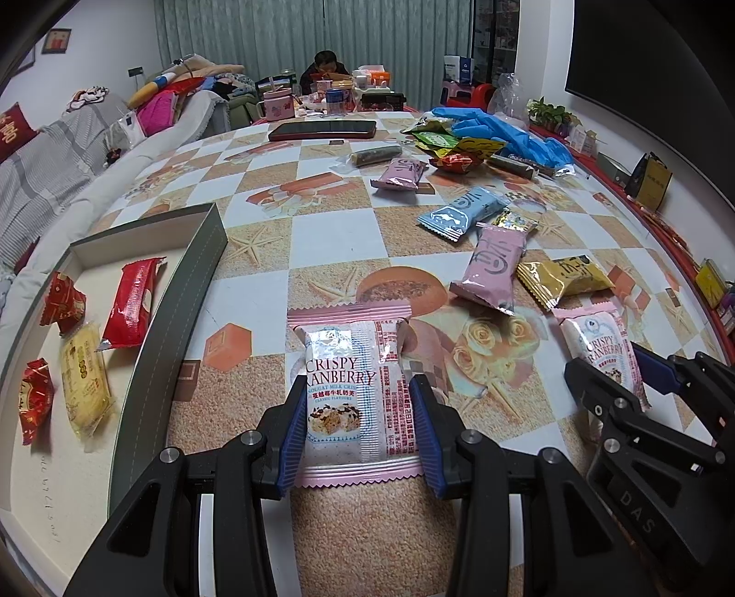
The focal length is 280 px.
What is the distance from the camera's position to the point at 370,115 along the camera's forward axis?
418 millimetres

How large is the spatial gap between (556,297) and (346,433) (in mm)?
146

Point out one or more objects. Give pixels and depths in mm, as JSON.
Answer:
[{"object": "pink Crispy Cranberry packet", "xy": [351, 394], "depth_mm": 105}, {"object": "grey open box", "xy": [193, 275], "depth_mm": 148}]

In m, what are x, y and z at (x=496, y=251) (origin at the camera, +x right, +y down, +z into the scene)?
(0.087, -0.040, 0.164)

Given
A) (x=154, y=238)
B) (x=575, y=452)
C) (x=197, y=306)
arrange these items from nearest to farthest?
(x=575, y=452) < (x=197, y=306) < (x=154, y=238)

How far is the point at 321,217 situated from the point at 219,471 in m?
0.194

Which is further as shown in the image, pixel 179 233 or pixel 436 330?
pixel 179 233

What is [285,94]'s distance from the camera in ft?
2.185

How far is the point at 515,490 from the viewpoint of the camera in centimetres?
6.2

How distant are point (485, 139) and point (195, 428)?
0.344 metres

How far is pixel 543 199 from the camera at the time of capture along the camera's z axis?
24.6 cm

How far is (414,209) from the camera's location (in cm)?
21.9

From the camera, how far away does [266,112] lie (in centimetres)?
71.0

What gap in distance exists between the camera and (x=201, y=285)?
0.160 meters

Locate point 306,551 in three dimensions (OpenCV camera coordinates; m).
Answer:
(-0.022, 0.095, 0.081)

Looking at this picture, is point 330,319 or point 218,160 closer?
point 330,319

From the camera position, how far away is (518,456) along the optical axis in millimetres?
69

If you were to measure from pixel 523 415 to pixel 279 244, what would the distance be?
188mm
